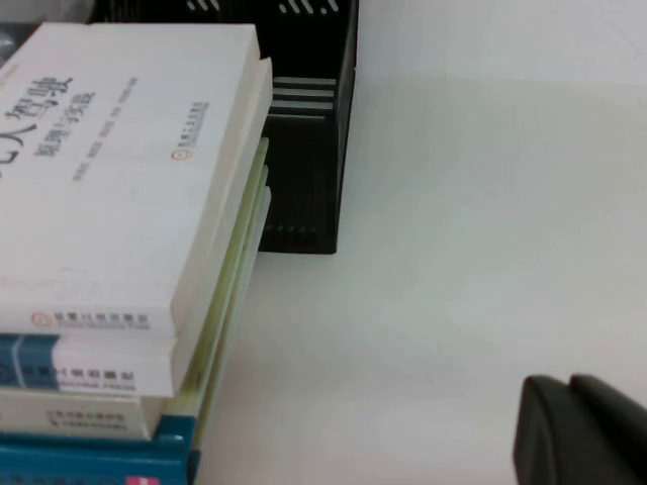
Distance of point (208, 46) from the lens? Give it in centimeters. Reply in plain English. Point (208, 46) sits about 28.4 cm away.
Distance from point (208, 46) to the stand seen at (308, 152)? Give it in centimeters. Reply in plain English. It's about 7.6 cm.
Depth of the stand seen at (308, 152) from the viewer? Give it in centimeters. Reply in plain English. Depth: 33.0 cm.
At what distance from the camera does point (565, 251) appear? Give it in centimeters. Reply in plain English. I'd estimate 38.3 cm.
